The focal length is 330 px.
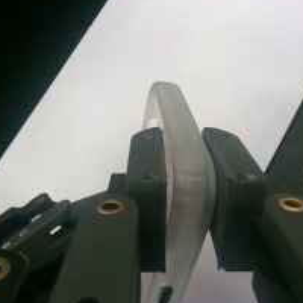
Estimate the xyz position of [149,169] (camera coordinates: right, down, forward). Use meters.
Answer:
(-0.001, 0.005, 0.085)

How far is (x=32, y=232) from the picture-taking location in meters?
0.165

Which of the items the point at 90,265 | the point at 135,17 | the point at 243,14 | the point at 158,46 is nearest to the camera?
the point at 90,265

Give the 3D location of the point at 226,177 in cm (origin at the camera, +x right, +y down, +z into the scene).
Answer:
(1.9, 0.7, 8.1)

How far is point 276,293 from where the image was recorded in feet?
0.222

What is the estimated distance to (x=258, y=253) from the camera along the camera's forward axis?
0.252 ft

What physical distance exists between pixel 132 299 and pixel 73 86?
433 mm

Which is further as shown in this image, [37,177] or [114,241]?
[37,177]

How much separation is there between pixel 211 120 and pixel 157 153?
18.5 centimetres

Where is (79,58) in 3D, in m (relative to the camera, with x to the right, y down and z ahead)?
(-0.105, -0.136, 0.491)

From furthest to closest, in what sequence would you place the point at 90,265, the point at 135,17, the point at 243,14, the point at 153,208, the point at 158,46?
the point at 135,17 > the point at 158,46 > the point at 243,14 > the point at 153,208 > the point at 90,265

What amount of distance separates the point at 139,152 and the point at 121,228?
0.033 m

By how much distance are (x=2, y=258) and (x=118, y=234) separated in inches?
0.87

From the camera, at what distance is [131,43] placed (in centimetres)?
41.6

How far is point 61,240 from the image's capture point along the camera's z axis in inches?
6.27

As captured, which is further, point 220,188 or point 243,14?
point 243,14

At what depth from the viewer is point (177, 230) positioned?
0.293 feet

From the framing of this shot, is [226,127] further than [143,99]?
No

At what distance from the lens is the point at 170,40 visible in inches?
14.37

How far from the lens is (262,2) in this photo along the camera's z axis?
303mm

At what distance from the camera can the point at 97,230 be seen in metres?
0.066

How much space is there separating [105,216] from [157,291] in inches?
1.54
